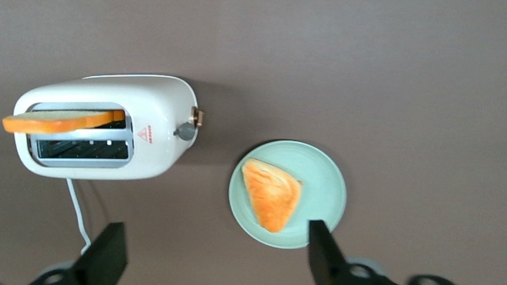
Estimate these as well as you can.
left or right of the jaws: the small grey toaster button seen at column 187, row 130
Left.

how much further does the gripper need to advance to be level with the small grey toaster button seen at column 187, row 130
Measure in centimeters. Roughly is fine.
Roughly 28 cm.

